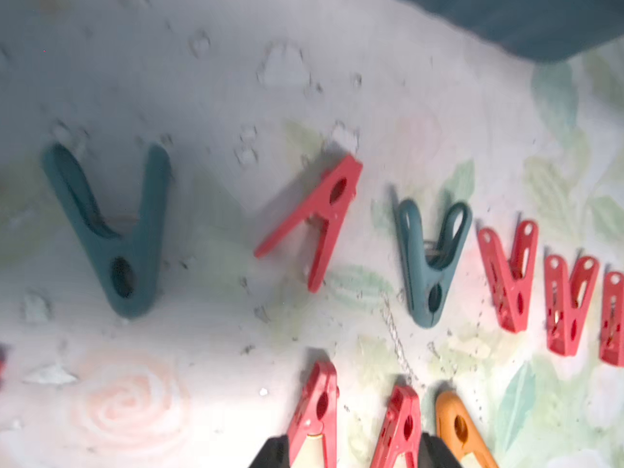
- To center the gripper on the orange clothespin at (467, 433), go left or right?
- right
- the depth at the orange clothespin at (467, 433)?
- 6.7 inches
